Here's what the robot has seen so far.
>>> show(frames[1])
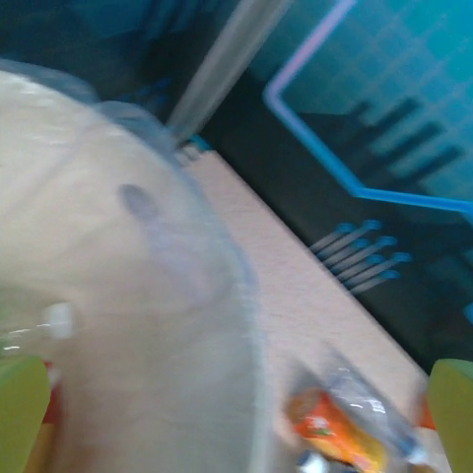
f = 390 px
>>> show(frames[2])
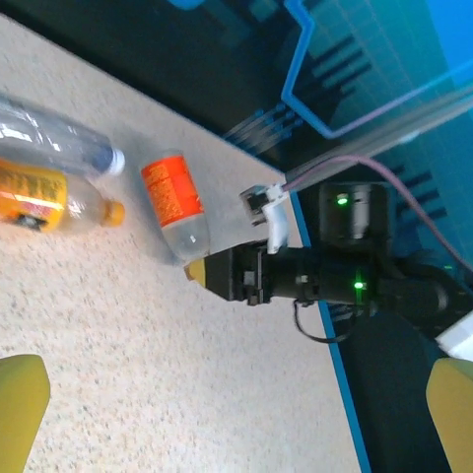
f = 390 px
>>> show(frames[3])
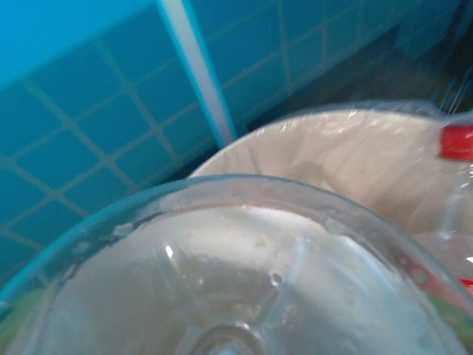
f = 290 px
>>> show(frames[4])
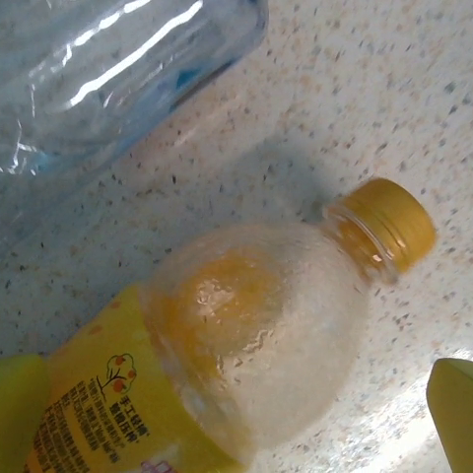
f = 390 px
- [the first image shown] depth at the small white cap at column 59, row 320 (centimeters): 34
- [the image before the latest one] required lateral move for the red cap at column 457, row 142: right
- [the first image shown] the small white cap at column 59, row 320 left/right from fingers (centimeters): left: 16
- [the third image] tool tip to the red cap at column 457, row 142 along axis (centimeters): 9
